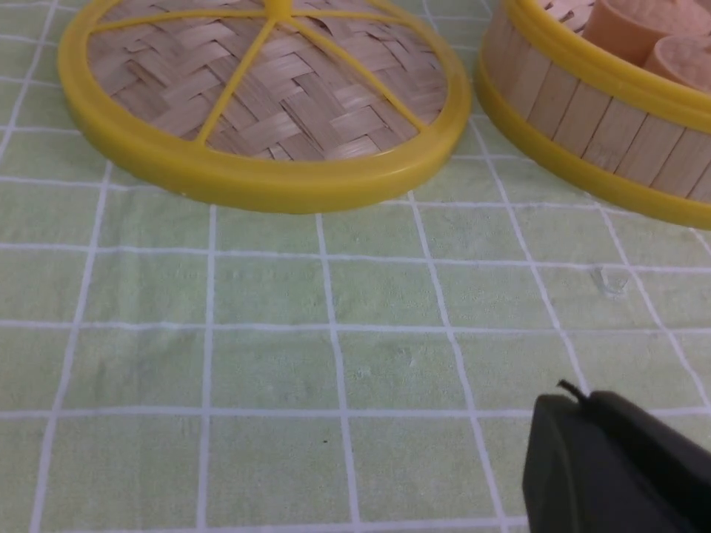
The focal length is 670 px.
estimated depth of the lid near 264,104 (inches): 12.8
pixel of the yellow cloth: not in frame
